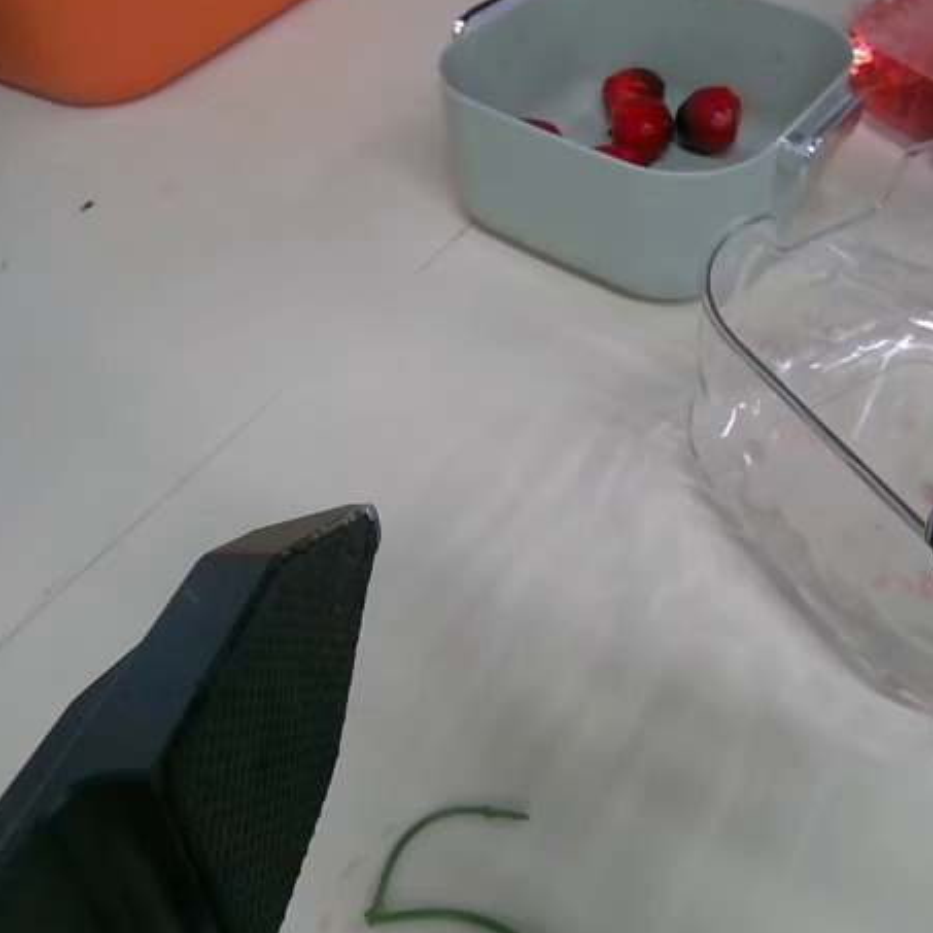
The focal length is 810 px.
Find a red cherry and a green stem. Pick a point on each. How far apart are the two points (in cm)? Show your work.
Red cherry: pixel (709, 116), depth ≈ 37.2 cm
Green stem: pixel (375, 915), depth ≈ 19.1 cm
Offset across the image ≈ 28.9 cm
Depth offset = 37.2 - 19.1 = 18.1 cm
Distance = √(offset across the image² + depth offset²) = √(28.9² + 18.1²) = 34.1 cm
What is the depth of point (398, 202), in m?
0.366
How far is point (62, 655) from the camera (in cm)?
23.0
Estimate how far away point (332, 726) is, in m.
0.084
